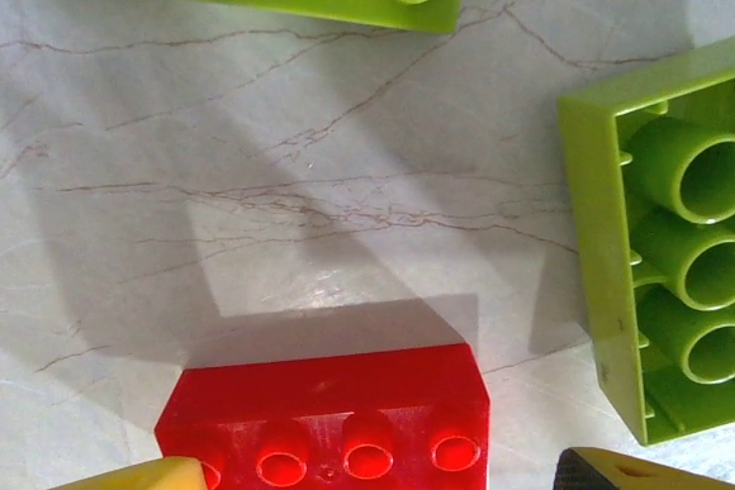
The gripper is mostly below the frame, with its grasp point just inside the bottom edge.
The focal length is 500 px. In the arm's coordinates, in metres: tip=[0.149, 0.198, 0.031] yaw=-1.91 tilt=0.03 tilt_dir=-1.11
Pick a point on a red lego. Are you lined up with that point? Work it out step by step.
Red lego: at (337, 439)
Spot straight below the gripper: (376, 469)
Offset right in the picture ≈ -0.007 m
Offset up in the picture ≈ 0.006 m
Picture right, in the arm's axes = (cos(yaw), sin(yaw)) = (cos(-1.91), sin(-1.91)) = (-0.333, -0.943)
Picture up, in the arm's axes = (-sin(yaw), cos(yaw)) = (0.943, -0.333)
Move = offset right · picture right + offset up · picture up = -0.007 · (-0.333, -0.943) + 0.006 · (0.943, -0.333) = (0.008, 0.005) m
Goal = tip + move = (0.149, 0.198) + (0.008, 0.005) = (0.157, 0.203) m
Length of the move = √(0.008² + 0.005²) = 0.009 m
Lined up (within 0.02 m)? 0.009 < 0.02, so yes
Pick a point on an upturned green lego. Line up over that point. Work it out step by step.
Upturned green lego: at (679, 237)
Spot straight below the gripper: (376, 469)
Offset right in the picture ≈ 0.049 m
Offset up in the picture ≈ 0.044 m
Picture right, in the arm's axes = (cos(yaw), sin(yaw)) = (cos(-1.91), sin(-1.91)) = (-0.333, -0.943)
Picture up, in the arm's axes = (-sin(yaw), cos(yaw)) = (0.943, -0.333)
Move = offset right · picture right + offset up · picture up = 0.049 · (-0.333, -0.943) + 0.044 · (0.943, -0.333) = (0.025, -0.061) m
Goal = tip + move = (0.149, 0.198) + (0.025, -0.061) = (0.174, 0.137) m
Length of the move = √(0.025² + (-0.061)²) = 0.066 m
Already lined up (within 0.02 m)? 0.066 ≥ 0.02, so no
